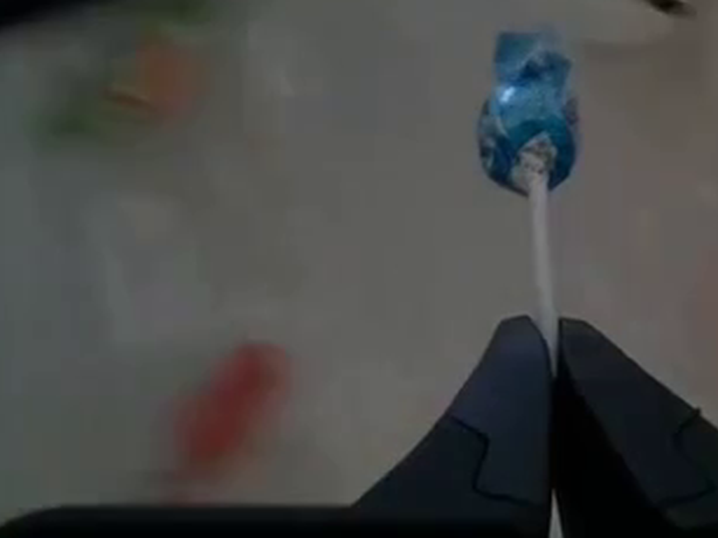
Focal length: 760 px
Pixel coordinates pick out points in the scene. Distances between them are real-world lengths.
1. How far is pixel (x=337, y=391) away from pixel (x=548, y=473)?
The Euclidean distance from pixel (x=337, y=391) to pixel (x=548, y=473) measures 21.5 cm.
2. I'd like the distance from the camera to pixel (x=337, y=391).
The distance from the camera to pixel (x=337, y=391) is 27.7 cm.
3. Which would the camera see as farther away: pixel (x=223, y=57) or pixel (x=548, y=473)?
As for pixel (x=223, y=57) and pixel (x=548, y=473), the farther away is pixel (x=223, y=57).
4. Camera distance of pixel (x=206, y=50)?
Pixel (x=206, y=50) is at a depth of 42.3 cm.
5. How far from pixel (x=674, y=214) is pixel (x=223, y=57)?
Pixel (x=223, y=57) and pixel (x=674, y=214) sit about 25.2 cm from each other.
